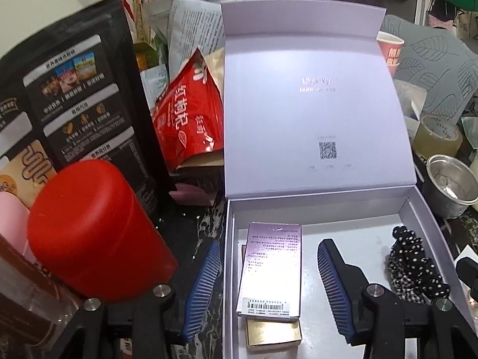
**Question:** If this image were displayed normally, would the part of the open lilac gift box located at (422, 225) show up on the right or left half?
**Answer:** right

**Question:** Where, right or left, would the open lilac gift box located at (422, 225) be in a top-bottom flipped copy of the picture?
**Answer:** right

